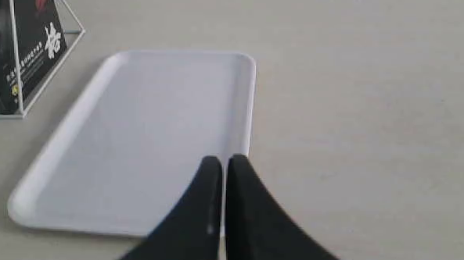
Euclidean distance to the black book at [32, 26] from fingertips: 42.0 centimeters
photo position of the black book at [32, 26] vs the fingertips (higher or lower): higher
